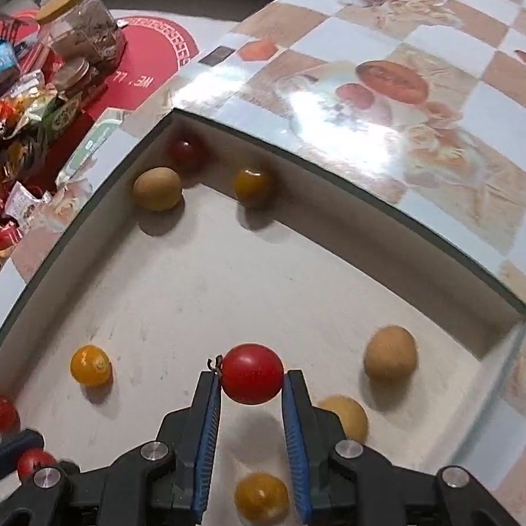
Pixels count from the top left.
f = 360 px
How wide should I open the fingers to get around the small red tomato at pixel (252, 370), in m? approx. 0.021 m
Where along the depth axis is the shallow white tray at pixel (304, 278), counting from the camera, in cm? approx. 17.0 cm
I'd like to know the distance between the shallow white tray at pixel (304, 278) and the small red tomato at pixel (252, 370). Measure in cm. approx. 6.9 cm
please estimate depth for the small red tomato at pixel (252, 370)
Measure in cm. approx. 11.5 cm
